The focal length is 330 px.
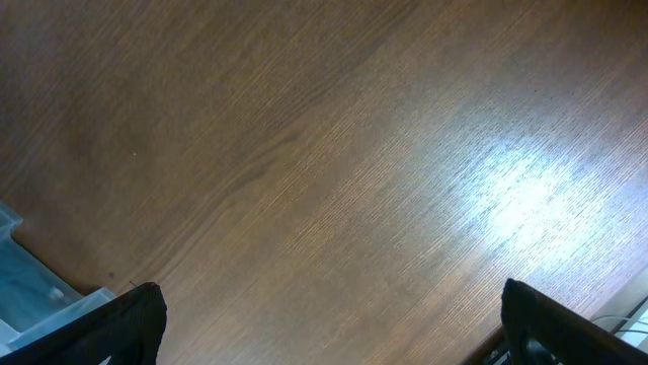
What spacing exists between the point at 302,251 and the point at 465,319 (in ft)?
0.647

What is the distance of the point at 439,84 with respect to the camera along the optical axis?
1.067 ft

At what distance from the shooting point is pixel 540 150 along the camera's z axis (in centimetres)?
33.7

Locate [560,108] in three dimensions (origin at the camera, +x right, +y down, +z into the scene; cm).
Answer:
(24.4, -7.4, 33.2)

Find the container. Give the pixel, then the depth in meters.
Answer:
(30,298), 0.338 meters

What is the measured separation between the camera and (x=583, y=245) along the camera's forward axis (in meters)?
0.353

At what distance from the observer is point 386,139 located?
1.087 ft

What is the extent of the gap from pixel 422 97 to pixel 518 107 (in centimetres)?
10.0

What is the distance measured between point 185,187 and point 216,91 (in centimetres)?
10.0

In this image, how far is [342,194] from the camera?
0.338 m

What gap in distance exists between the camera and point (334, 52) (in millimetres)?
318

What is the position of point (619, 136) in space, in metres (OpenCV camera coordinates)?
(0.309, -0.046, 0.338)

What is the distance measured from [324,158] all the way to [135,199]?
19.7 cm

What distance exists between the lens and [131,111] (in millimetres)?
320

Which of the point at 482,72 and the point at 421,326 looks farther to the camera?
the point at 421,326

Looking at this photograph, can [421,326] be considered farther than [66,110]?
Yes

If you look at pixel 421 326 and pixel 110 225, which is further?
pixel 421 326

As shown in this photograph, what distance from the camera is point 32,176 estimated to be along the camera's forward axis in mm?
326
